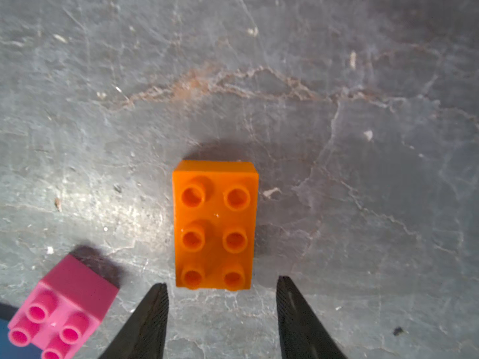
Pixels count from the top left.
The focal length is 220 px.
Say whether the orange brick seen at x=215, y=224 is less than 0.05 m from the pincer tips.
Yes
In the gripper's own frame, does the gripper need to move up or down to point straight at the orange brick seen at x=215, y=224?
Up
